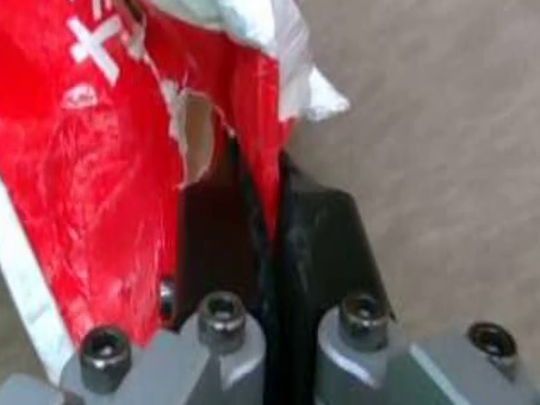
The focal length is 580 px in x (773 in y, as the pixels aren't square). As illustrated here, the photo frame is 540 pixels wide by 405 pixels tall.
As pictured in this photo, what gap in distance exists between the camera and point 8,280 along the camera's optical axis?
0.141 metres

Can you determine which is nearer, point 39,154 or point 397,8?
point 39,154

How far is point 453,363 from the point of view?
8.4cm

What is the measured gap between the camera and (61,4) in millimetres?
158

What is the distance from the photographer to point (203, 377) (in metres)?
0.081

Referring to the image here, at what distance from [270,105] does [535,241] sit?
107 mm

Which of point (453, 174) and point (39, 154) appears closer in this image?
point (39, 154)

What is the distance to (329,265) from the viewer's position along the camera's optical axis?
107 mm

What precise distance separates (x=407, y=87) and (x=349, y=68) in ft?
0.064

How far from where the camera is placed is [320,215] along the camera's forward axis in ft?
0.381

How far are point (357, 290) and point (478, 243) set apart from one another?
0.093 metres

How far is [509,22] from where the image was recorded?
8.42 inches

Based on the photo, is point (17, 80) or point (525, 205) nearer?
point (17, 80)

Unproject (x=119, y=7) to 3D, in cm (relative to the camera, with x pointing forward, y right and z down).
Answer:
(15.4, -4.1, -4.0)

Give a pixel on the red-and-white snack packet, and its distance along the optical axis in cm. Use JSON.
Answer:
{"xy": [73, 103], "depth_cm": 15.2}

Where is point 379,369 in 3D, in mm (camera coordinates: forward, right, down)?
(93, 17, 19)

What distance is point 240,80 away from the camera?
126 mm

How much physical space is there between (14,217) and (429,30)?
14.3 cm
